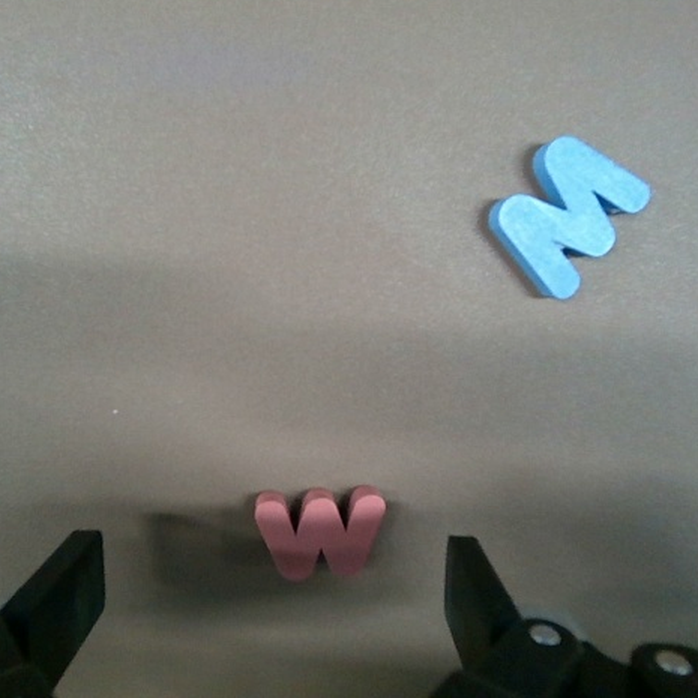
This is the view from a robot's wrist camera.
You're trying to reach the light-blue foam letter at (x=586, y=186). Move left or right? Easy: right.
